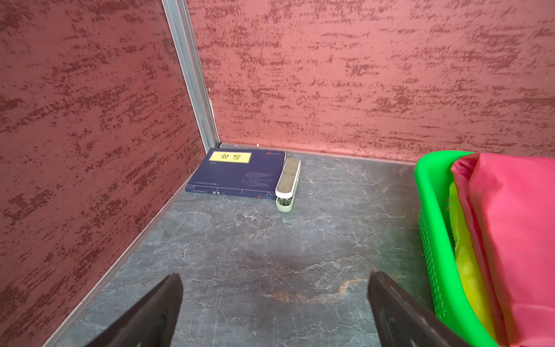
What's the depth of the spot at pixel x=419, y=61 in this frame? 34.4 cm
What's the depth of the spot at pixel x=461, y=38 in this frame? 31.3 cm
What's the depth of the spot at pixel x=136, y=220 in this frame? 36.8 cm
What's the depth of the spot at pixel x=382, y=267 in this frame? 25.9 cm
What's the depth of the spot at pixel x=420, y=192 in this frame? 23.0 cm
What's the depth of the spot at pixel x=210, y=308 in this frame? 23.2 cm
